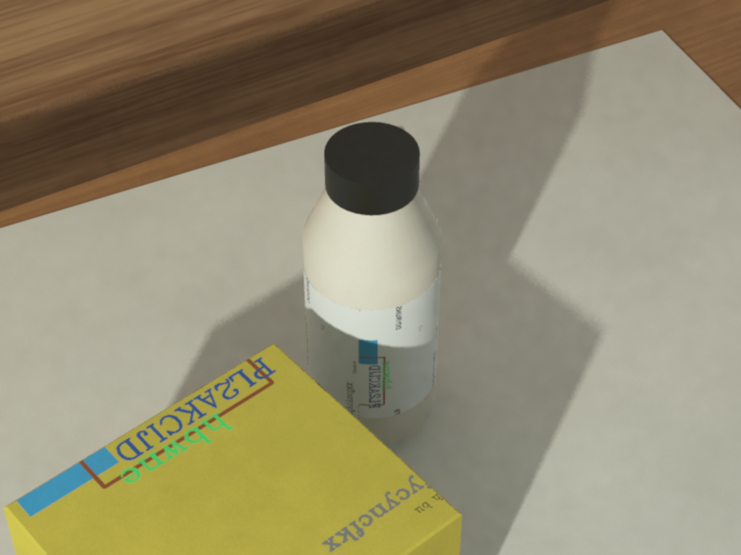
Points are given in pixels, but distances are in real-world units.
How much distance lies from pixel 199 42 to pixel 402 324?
535 mm

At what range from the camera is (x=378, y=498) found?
17.99 inches

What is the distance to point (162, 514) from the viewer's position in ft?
1.487

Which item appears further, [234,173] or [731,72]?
[731,72]

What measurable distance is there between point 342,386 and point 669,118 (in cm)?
22.9

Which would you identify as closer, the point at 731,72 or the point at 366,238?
the point at 366,238

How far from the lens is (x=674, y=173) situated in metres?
0.665

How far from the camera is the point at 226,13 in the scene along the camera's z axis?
1011 mm

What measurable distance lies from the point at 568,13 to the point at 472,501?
27.24 inches

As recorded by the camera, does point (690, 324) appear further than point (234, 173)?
No

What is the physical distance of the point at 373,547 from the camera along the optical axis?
445 mm

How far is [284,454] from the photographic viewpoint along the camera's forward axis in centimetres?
46.8

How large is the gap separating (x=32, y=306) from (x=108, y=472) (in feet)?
0.537

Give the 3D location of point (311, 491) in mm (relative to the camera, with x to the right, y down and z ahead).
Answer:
(-17, 62, 459)

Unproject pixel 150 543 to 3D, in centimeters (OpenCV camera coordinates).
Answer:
(-6.2, 7.5, 44.6)

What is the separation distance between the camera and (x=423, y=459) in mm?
559

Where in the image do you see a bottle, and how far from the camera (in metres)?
(373, 281), 0.505 metres

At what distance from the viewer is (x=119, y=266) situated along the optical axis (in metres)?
0.627
